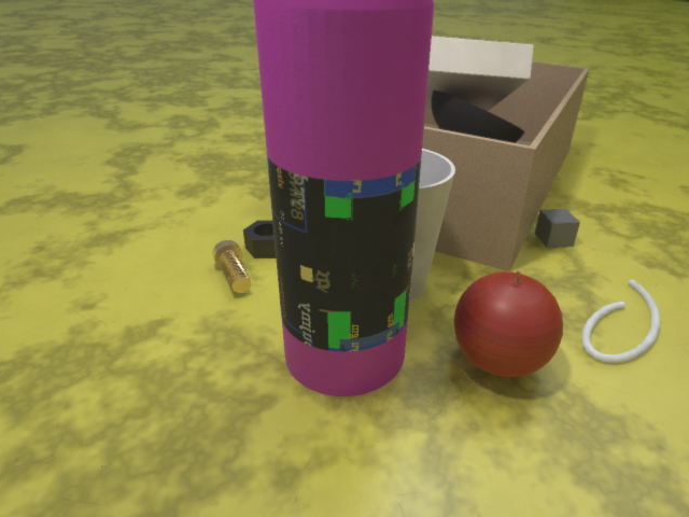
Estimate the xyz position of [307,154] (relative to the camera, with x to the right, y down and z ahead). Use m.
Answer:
(-0.018, -0.051, 0.249)

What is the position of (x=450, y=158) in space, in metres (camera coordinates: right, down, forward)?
(0.094, -0.088, 0.436)

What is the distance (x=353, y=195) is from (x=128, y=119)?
2.289 feet

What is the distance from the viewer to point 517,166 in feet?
1.339

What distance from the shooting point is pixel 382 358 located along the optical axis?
32.6cm

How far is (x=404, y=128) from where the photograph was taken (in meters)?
0.248

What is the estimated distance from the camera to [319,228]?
26.9 centimetres

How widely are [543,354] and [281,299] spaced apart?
172 mm

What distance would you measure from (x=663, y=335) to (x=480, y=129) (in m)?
0.275

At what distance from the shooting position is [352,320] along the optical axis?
30.0 cm

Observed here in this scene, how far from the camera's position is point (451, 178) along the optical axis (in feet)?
1.201

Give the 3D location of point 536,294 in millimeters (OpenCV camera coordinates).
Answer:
(125, 24, 317)

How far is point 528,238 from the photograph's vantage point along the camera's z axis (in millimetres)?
511

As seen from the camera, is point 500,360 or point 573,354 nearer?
point 500,360

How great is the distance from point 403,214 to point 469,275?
0.656 feet

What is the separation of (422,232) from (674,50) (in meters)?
1.685

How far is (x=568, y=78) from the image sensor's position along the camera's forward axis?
68.7 centimetres

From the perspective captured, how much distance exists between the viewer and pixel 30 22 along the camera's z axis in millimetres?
1624

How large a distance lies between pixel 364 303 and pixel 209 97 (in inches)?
30.44
